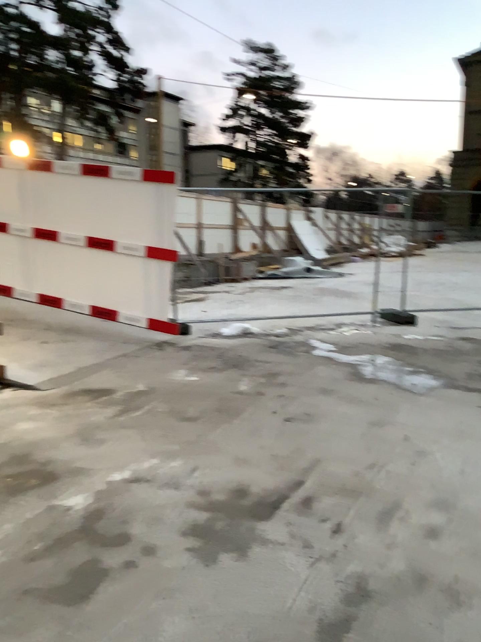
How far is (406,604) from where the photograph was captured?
2.10 metres

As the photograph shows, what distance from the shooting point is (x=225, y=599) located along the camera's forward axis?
211 centimetres

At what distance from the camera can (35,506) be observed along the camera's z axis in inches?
109

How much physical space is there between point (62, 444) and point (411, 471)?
225 centimetres

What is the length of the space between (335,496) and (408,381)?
2.23 metres

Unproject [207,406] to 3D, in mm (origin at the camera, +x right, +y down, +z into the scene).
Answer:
(-254, 744, 4293)

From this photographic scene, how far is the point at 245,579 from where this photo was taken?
7.33ft

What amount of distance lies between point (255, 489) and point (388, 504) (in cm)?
72

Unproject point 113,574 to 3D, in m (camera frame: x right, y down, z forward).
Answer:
(-0.54, 1.10, 2.25)

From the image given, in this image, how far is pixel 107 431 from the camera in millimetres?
3781

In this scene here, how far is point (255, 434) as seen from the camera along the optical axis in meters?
3.78

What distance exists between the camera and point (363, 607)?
209cm

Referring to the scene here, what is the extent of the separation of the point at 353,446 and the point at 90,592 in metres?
1.97

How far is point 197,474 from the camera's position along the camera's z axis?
317 cm

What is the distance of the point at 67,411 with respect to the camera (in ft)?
13.7

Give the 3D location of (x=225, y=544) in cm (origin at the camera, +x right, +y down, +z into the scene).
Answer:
(-7, 107, 248)
